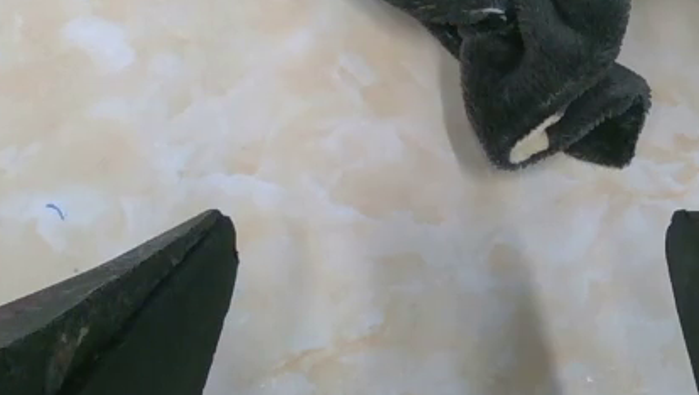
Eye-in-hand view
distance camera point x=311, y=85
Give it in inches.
about 9.4 in
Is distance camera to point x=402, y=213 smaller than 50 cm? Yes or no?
yes
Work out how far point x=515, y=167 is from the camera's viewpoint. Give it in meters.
about 0.214 m
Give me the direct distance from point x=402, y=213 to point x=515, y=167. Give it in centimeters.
about 3.6 cm
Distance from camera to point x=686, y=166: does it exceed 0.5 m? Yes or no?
no
